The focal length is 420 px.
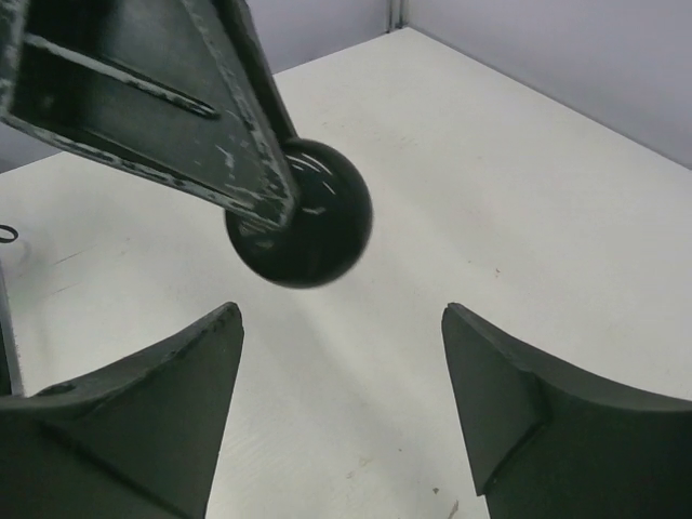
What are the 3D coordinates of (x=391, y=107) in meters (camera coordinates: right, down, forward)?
(0.063, -0.219, 0.594)

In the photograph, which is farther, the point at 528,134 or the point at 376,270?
the point at 528,134

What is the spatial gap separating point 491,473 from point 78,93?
0.494ft

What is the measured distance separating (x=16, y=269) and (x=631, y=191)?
67.1 cm

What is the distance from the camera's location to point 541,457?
7.8 cm

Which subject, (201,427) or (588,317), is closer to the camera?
(201,427)

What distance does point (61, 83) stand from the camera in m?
0.12

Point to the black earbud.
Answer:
[314,227]

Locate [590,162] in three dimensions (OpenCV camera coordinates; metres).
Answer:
(0.293, -0.120, 0.502)

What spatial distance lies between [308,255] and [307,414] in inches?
9.11

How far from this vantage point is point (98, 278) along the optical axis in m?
0.42

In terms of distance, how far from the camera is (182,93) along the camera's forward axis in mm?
115

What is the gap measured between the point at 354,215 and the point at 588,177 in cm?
46.1

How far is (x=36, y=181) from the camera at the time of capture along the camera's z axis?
1.727 feet

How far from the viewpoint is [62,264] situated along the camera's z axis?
0.44 meters

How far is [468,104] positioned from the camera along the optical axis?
1.940ft

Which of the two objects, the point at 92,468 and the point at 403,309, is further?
the point at 403,309

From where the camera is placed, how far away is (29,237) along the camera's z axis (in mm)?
465
